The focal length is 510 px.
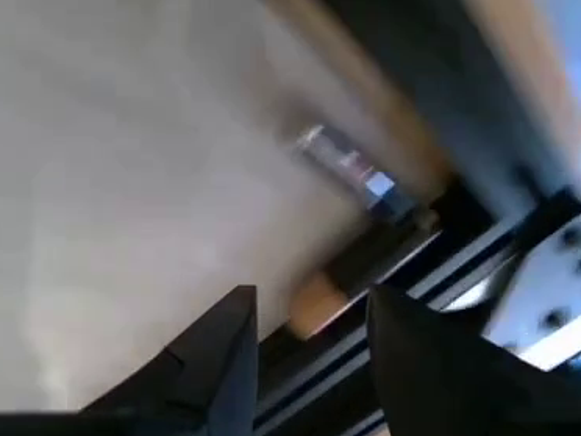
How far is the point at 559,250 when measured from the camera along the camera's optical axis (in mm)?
152

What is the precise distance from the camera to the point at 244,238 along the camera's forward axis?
0.440 ft

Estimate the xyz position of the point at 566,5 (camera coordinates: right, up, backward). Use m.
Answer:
(0.060, 0.047, -0.115)

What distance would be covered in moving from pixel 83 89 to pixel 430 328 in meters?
0.076

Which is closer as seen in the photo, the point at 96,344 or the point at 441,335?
the point at 441,335

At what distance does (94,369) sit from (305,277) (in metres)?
0.070

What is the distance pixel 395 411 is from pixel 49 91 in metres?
0.086

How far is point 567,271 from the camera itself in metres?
0.160

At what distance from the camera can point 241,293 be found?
0.100 meters

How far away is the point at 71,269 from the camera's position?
123mm

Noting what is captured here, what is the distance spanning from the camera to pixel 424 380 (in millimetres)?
77

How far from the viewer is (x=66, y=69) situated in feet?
0.301

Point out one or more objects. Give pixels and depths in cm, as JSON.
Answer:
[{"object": "silvery battery", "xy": [342, 161], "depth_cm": 12.4}]

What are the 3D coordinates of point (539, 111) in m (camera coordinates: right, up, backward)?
(0.058, 0.025, -0.121)

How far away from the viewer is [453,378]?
2.66 inches

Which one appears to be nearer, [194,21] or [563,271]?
[194,21]

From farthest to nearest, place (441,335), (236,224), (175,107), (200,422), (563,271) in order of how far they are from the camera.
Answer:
1. (563,271)
2. (236,224)
3. (175,107)
4. (441,335)
5. (200,422)

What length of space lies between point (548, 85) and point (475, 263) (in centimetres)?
5.2
